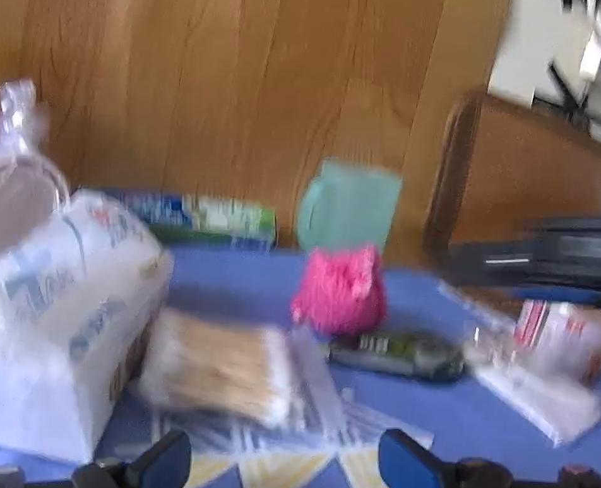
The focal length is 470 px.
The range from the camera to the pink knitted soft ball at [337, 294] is 11.0 in.
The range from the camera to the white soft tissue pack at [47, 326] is 6.1 in.
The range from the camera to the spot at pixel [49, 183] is 12.6 in.
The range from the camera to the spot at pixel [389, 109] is 20.6 in.
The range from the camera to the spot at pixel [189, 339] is 8.5 in.
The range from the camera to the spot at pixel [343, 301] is 11.0 in.
